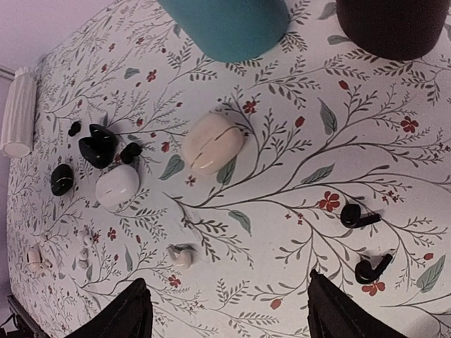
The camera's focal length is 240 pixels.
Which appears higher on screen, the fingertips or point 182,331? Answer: the fingertips
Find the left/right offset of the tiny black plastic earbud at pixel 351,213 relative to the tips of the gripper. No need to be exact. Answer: 3 inches right
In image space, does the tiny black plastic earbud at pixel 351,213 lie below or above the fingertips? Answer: above
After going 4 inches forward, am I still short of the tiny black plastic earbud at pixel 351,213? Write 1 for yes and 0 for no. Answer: 0
